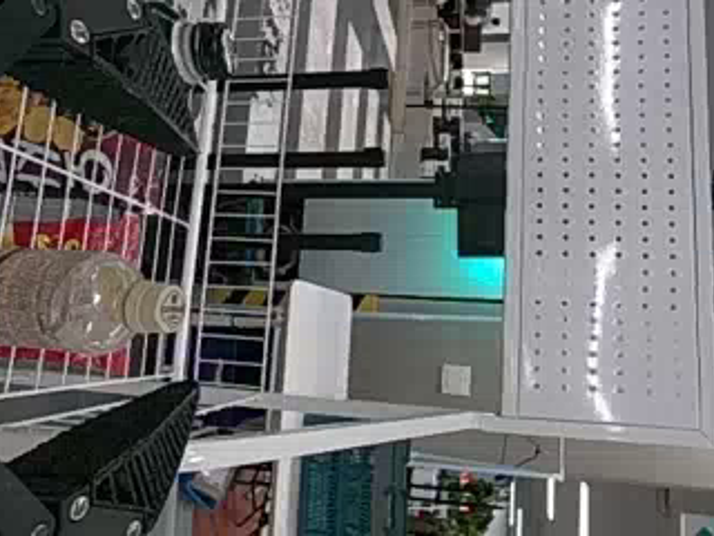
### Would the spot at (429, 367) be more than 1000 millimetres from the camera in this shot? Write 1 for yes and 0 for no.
1

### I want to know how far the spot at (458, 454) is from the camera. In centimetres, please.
198.2

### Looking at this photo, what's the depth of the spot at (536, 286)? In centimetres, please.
45.6

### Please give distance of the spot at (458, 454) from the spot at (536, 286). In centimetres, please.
172.0

